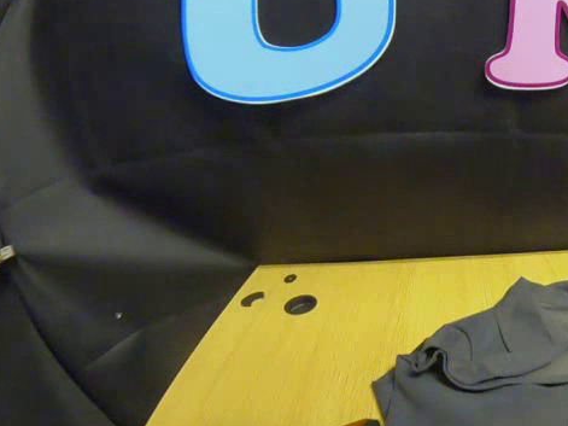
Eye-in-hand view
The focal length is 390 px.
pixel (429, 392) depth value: 318 mm.
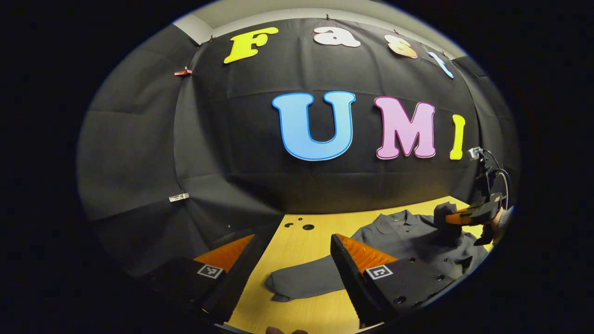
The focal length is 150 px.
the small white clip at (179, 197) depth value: 477 mm.
